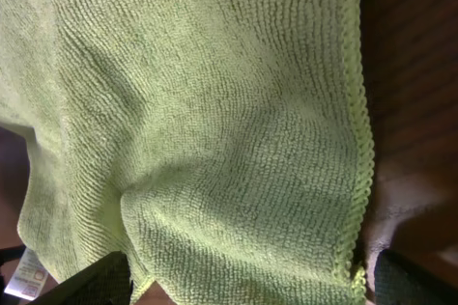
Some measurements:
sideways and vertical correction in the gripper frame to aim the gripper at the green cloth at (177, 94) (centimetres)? Go 3.1 centimetres left and 4.1 centimetres up.
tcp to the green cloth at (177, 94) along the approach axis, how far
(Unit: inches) I'd say 2.4 inches.
